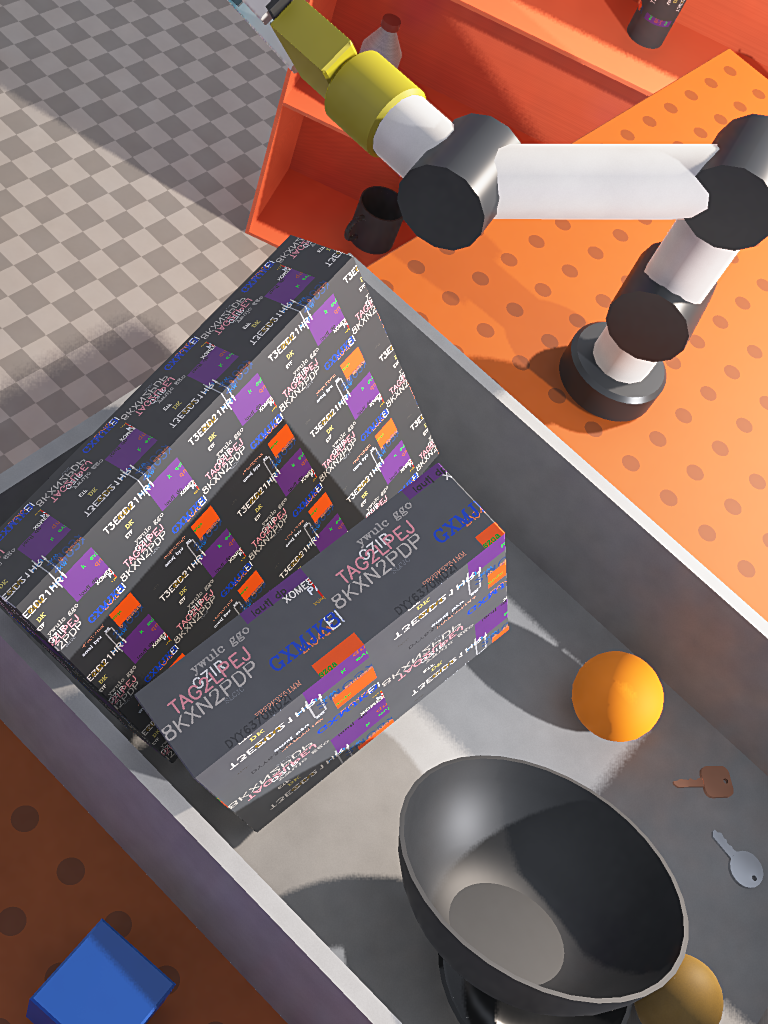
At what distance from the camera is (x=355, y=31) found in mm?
2118

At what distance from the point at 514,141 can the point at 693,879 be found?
21.77 inches

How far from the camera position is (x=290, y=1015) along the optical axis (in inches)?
28.69

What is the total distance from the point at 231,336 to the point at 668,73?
1361 mm

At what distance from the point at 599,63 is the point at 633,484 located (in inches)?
39.09

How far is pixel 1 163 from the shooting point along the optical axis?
7.227 feet

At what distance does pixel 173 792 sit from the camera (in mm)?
674

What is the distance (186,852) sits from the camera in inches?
27.07

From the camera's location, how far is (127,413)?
70.0 cm

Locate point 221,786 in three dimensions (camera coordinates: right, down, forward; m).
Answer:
(-0.091, 0.153, 0.676)

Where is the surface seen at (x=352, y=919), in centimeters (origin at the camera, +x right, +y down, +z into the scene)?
(-2.0, 26.4, 78.3)

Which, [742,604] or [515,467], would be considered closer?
[742,604]

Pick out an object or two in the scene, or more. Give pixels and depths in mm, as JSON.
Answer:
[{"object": "box", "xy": [336, 650], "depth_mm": 659}, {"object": "key", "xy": [740, 864], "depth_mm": 879}]

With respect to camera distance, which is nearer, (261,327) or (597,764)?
(261,327)

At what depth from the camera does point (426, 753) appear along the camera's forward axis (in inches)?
33.82

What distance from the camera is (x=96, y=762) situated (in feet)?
2.315

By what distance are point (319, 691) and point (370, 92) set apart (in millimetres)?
473

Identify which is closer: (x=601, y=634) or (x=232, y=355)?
(x=232, y=355)
